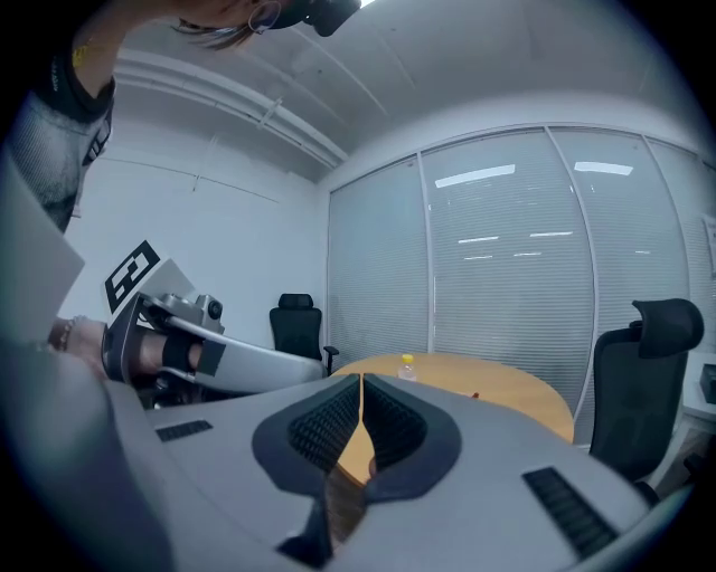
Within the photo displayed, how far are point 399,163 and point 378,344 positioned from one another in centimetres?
166.7

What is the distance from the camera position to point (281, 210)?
165.5cm

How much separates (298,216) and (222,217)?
0.822 metres

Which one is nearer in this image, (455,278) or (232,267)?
(455,278)

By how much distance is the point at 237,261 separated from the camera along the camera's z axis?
134.7cm

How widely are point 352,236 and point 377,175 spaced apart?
0.663m

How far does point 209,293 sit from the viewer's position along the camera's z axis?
1.161 m

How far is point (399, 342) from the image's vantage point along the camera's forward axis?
1.287 m

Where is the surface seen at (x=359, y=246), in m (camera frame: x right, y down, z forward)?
(-0.005, -0.401, 1.585)

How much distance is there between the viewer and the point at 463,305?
102.4cm

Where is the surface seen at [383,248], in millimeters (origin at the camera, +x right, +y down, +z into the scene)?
(198, -343, 1427)

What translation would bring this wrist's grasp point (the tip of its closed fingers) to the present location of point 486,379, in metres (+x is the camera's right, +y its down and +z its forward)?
(0.600, 0.377, 0.524)

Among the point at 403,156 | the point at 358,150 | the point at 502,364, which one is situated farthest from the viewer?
the point at 358,150

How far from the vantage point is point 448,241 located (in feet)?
3.610

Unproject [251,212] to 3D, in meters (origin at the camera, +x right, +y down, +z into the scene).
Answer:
(-1.073, -0.744, 1.415)

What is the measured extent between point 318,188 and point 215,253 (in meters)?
1.493

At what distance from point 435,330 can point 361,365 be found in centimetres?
60.1

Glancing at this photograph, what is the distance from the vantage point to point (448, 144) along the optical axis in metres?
1.057

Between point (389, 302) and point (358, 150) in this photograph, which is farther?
point (358, 150)

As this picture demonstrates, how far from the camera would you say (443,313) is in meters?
1.105

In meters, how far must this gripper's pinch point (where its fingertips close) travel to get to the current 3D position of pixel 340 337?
1.645

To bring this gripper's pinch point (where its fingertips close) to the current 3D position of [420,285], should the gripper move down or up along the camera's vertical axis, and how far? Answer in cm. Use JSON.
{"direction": "up", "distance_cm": 7.3}

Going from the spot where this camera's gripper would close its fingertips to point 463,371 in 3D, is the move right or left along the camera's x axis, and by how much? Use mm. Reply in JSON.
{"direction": "right", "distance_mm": 547}

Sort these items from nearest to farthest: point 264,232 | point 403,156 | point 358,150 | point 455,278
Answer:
point 455,278 → point 403,156 → point 264,232 → point 358,150

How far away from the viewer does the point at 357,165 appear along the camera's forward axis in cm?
166.5

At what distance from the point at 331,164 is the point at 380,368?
222.3 cm

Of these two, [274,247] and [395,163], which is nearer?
[395,163]
